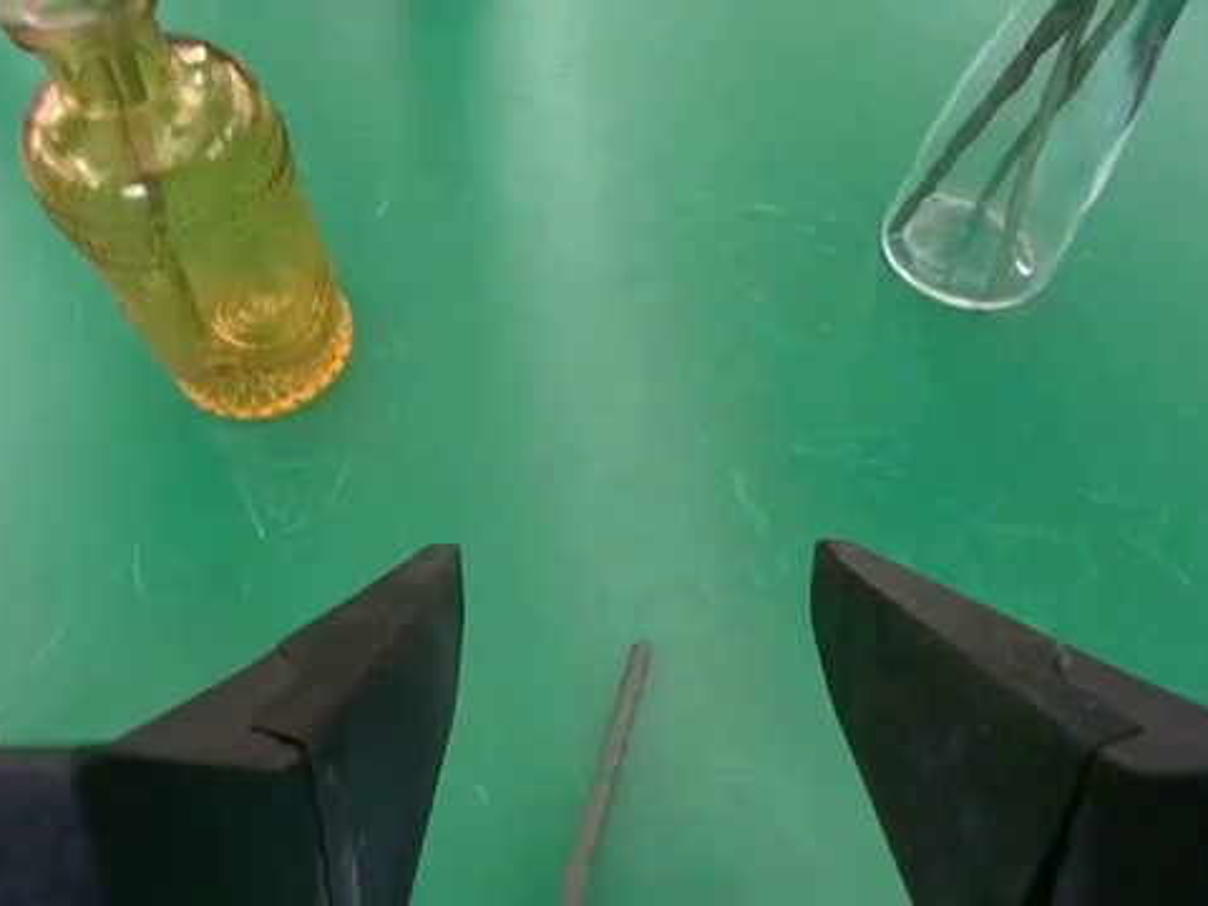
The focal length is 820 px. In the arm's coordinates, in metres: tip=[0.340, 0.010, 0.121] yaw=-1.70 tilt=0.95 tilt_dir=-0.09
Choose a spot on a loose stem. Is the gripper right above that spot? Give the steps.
Loose stem: at (610, 766)
Spot straight below the gripper: (620, 781)
Gap right in the picture ~ -0.002 m
Gap up in the picture ~ 0.004 m
Picture right, in the arm's axes = (cos(yaw), sin(yaw)) = (cos(-1.70), sin(-1.70)) = (-0.129, -0.992)
Picture up, in the arm's axes = (-sin(yaw), cos(yaw)) = (0.992, -0.129)
Move = gap right * picture right + gap up * picture up = -0.002 * (-0.129, -0.992) + 0.004 * (0.992, -0.129) = (0.004, 0.001) m
Target = tip + move = (0.340, 0.010) + (0.004, 0.001) = (0.344, 0.011) m
Length of the move = sqrt(0.004**2 + 0.001**2) = 0.004 m
Lined up (within 0.02 m)? 0.004 < 0.02, so yes
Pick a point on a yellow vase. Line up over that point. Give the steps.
Yellow vase: at (195, 232)
Spot straight below the gripper: (620, 781)
Gap right in the picture ~ -0.104 m
Gap up in the picture ~ 0.115 m
Picture right, in the arm's axes = (cos(yaw), sin(yaw)) = (cos(-1.70), sin(-1.70)) = (-0.129, -0.992)
Picture up, in the arm's axes = (-sin(yaw), cos(yaw)) = (0.992, -0.129)
Move = gap right * picture right + gap up * picture up = -0.104 * (-0.129, -0.992) + 0.115 * (0.992, -0.129) = (0.127, 0.088) m
Target = tip + move = (0.340, 0.010) + (0.127, 0.088) = (0.467, 0.098) m
Length of the move = sqrt(0.127**2 + 0.088**2) = 0.155 m
Lined up to begin with (within 0.02 m)? 0.155 >= 0.02, so no
